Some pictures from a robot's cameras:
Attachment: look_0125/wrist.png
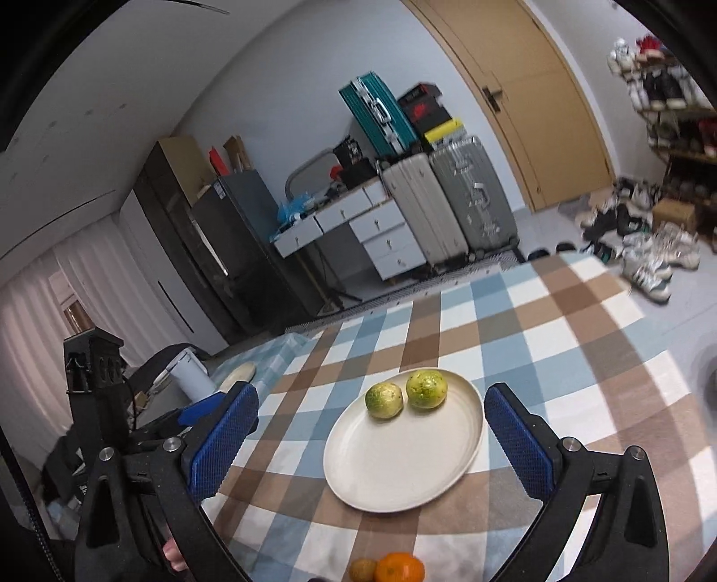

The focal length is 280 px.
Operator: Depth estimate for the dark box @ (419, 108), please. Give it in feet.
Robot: 4.6
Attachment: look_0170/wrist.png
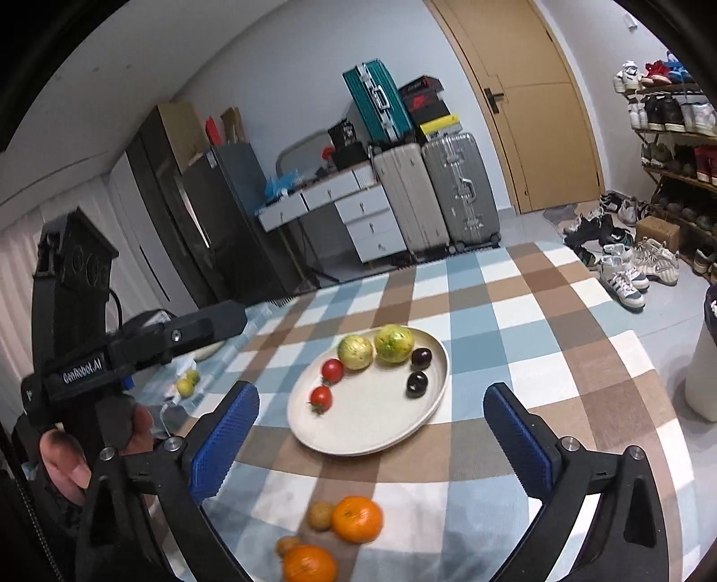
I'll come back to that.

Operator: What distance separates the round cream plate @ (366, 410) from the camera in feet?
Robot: 1.0
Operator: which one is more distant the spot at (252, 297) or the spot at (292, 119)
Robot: spot at (252, 297)
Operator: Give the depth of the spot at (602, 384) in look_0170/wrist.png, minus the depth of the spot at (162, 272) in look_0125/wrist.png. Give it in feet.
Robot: -7.8
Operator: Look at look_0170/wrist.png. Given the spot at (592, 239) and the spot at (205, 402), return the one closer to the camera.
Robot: spot at (205, 402)
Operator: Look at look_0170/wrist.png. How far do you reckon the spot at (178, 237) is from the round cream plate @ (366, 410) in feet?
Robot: 9.5
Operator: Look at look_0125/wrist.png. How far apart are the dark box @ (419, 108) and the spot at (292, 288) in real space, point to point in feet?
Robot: 5.5
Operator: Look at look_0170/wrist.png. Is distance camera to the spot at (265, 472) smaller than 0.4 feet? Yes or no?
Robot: No
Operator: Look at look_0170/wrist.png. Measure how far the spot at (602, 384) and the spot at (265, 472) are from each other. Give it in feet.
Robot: 1.2
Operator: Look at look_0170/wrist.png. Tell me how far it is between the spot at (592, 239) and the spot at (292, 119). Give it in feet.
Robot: 7.8
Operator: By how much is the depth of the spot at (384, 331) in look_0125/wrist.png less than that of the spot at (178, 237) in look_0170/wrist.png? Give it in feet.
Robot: 5.5
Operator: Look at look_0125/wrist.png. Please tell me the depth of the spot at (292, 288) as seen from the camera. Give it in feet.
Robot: 7.1
